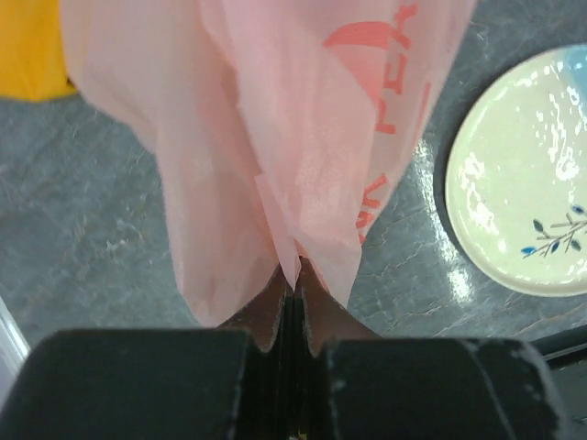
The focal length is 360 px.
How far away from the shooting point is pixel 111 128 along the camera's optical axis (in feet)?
1.02

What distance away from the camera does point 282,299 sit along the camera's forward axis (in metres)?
0.10

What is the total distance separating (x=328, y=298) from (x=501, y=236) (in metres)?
0.27

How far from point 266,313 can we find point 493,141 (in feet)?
0.93

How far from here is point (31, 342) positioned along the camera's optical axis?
355mm

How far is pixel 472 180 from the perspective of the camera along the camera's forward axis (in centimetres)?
30.5

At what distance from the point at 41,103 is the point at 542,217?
44.5cm

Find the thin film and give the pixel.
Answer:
(303, 128)

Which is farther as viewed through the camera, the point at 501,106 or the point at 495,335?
the point at 495,335

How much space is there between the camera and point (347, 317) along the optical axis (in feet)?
0.29

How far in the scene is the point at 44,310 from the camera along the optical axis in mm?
347

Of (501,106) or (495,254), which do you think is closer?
(501,106)

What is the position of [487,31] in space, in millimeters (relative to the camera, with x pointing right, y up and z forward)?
(153, 154, 288)

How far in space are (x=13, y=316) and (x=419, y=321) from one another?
0.40m

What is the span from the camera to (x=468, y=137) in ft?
0.98

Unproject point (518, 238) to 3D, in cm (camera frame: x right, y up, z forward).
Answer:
(19.4, -1.5, 31.4)

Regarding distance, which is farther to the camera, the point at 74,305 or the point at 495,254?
the point at 74,305

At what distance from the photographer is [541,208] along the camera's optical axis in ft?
1.01
